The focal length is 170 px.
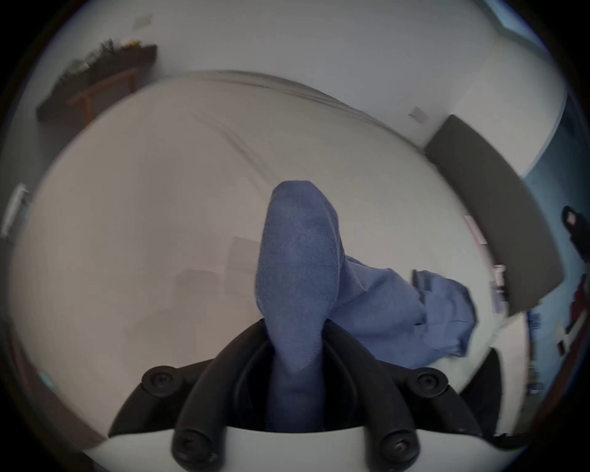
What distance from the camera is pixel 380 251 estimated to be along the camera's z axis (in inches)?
10.82

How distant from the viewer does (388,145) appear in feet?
2.269

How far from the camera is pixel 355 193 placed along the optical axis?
34.1cm

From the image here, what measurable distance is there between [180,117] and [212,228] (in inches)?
14.58

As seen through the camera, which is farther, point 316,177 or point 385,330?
point 316,177

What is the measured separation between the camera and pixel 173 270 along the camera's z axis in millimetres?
163

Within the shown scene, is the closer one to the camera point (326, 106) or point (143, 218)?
point (143, 218)

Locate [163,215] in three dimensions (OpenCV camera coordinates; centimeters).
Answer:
(-17.6, -2.8, 18.9)

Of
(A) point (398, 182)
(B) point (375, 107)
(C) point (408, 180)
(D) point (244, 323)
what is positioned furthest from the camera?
(B) point (375, 107)

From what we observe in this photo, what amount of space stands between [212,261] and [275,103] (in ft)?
2.042

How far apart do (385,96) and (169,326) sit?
156.6 cm

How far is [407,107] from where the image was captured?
3.056 feet

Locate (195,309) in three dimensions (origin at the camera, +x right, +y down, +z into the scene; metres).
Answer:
(-0.103, 0.075, 0.152)

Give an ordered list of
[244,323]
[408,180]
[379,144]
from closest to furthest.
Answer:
[244,323], [408,180], [379,144]

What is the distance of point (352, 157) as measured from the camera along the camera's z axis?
44.1 cm

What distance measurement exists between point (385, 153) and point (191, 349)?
805 mm

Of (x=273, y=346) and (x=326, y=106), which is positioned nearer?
(x=273, y=346)

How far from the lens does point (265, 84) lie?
2.169 feet

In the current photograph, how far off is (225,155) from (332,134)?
37.9 centimetres

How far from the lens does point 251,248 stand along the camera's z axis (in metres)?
0.208

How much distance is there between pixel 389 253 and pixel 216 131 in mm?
429

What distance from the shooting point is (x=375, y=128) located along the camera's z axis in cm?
81.4

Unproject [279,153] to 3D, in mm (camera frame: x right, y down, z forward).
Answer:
(-33, -172, 333)
